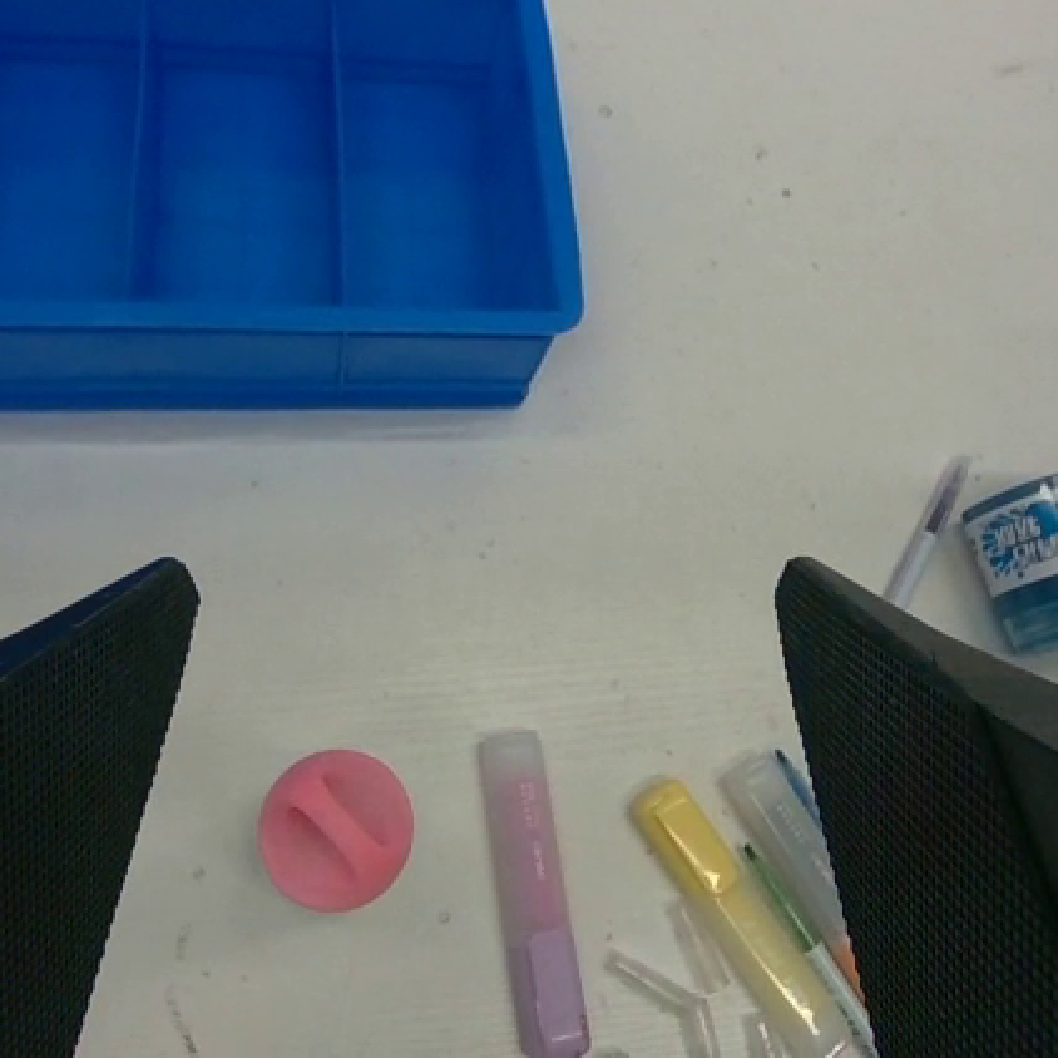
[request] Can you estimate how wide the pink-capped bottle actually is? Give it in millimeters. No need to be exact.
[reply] 41
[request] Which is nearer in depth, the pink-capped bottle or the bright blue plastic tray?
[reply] pink-capped bottle
